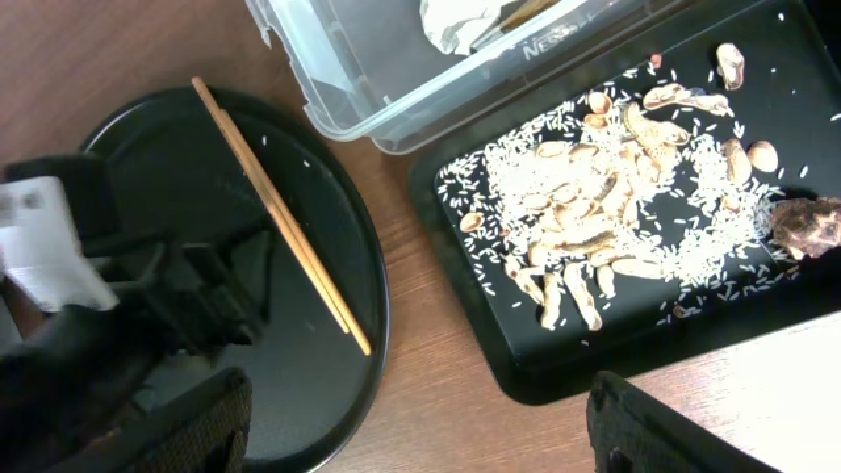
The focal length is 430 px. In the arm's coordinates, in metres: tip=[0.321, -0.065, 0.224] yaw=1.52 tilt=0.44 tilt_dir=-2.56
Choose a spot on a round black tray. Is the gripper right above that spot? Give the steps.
Round black tray: at (185, 195)
Going straight down, the gripper lands at: (501, 261)
Offset right in the picture ≈ -0.286 m
Offset up in the picture ≈ 0.049 m
Picture right, in the arm's axes = (cos(yaw), sin(yaw)) = (cos(1.52), sin(1.52)) = (0.051, 0.999)
Picture up, in the arm's axes = (-sin(yaw), cos(yaw)) = (-0.999, 0.051)
Move = offset right * picture right + offset up * picture up = -0.286 * (0.051, 0.999) + 0.049 * (-0.999, 0.051) = (-0.064, -0.283) m
Goal = tip + move = (0.321, -0.065) + (-0.064, -0.283) = (0.257, -0.348) m
Distance to move = sqrt((-0.064)^2 + (-0.283)^2) = 0.290 m
Lined up (within 0.02 m)? 0.290 >= 0.02, so no
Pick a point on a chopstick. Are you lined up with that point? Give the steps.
Chopstick: at (276, 205)
Going straight down, the gripper lands at: (501, 261)
Offset right in the picture ≈ -0.182 m
Offset up in the picture ≈ 0.039 m
Picture right, in the arm's axes = (cos(yaw), sin(yaw)) = (cos(1.52), sin(1.52)) = (0.051, 0.999)
Picture up, in the arm's axes = (-sin(yaw), cos(yaw)) = (-0.999, 0.051)
Move = offset right * picture right + offset up * picture up = -0.182 * (0.051, 0.999) + 0.039 * (-0.999, 0.051) = (-0.048, -0.180) m
Goal = tip + move = (0.321, -0.065) + (-0.048, -0.180) = (0.273, -0.245) m
Distance to move = sqrt((-0.048)^2 + (-0.180)^2) = 0.186 m
Lined up (within 0.02 m)? 0.186 >= 0.02, so no
